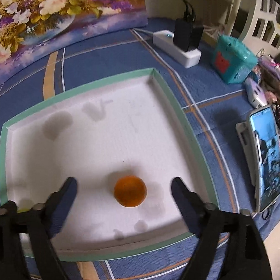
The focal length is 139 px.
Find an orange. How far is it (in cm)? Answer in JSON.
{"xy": [130, 194], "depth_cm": 13.3}
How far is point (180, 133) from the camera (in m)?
0.175
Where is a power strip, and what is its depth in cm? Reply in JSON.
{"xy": [176, 50], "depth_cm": 21.6}
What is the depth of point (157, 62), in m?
0.236
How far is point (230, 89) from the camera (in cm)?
20.2
